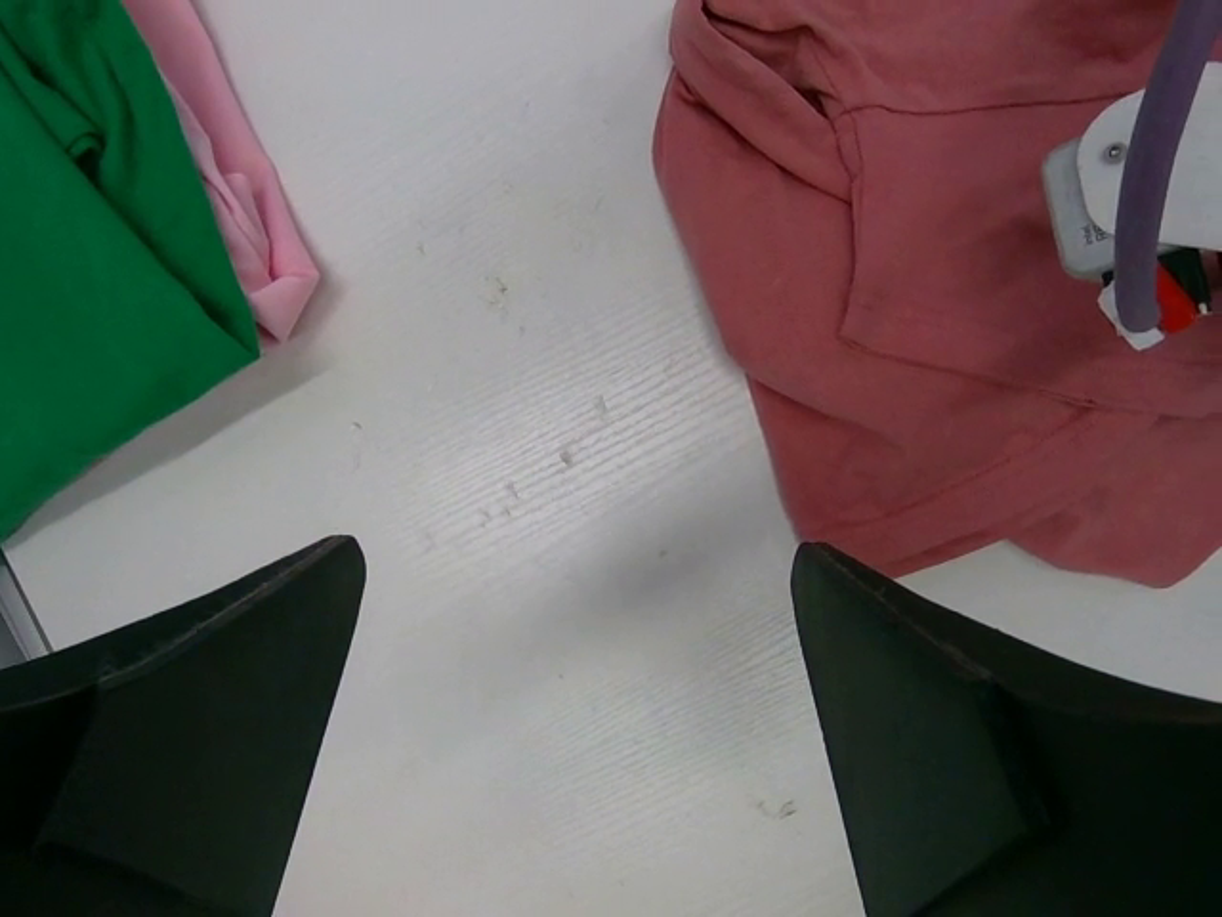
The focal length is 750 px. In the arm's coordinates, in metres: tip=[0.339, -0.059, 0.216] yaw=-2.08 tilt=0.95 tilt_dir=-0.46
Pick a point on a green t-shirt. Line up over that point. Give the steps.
Green t-shirt: pixel (125, 314)
Spot straight below the gripper: (624, 534)
Error right in the image ≈ -0.202 m
Error up in the image ≈ 0.090 m
Image right, in the arm's axes = (cos(yaw), sin(yaw)) = (cos(-2.08), sin(-2.08)) = (-0.487, -0.873)
Image up, in the arm's axes = (-sin(yaw), cos(yaw)) = (0.873, -0.487)
Move = error right × image right + error up × image up = -0.202 × (-0.487, -0.873) + 0.090 × (0.873, -0.487) = (0.177, 0.133) m
Goal = tip + move = (0.339, -0.059) + (0.177, 0.133) = (0.516, 0.074) m
Length of the move = √(0.177² + 0.133²) = 0.221 m
Lined up to begin with (within 0.02 m)? 0.221 ≥ 0.02, so no
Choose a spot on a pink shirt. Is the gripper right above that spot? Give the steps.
Pink shirt: pixel (951, 402)
Spot straight below the gripper: (624, 534)
Error right in the image ≈ 0.135 m
Error up in the image ≈ 0.054 m
Image right, in the arm's axes = (cos(yaw), sin(yaw)) = (cos(-2.08), sin(-2.08)) = (-0.487, -0.873)
Image up, in the arm's axes = (-sin(yaw), cos(yaw)) = (0.873, -0.487)
Move = error right × image right + error up × image up = 0.135 × (-0.487, -0.873) + 0.054 × (0.873, -0.487) = (-0.019, -0.144) m
Goal = tip + move = (0.339, -0.059) + (-0.019, -0.144) = (0.320, -0.203) m
Length of the move = √((-0.019)² + (-0.144)²) = 0.145 m
Lined up (within 0.02 m)? 0.145 ≥ 0.02, so no
